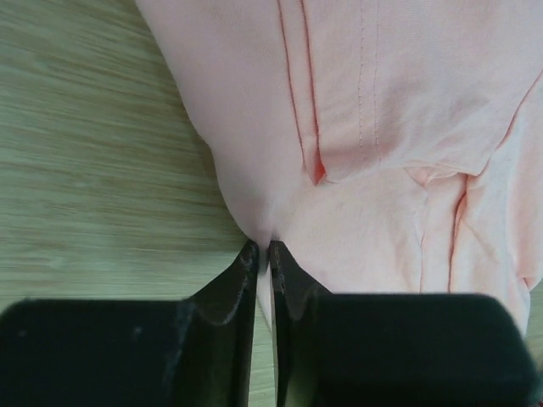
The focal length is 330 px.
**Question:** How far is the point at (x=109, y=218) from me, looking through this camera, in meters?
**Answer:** 0.120 m

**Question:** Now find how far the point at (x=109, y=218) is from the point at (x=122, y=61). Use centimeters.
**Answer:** 5.4 cm

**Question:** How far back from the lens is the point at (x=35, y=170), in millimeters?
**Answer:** 103 mm

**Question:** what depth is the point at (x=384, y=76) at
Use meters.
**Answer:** 0.142 m

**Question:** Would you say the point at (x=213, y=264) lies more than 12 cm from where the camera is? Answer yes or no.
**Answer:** yes

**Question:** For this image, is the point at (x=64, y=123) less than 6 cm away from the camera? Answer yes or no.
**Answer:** no

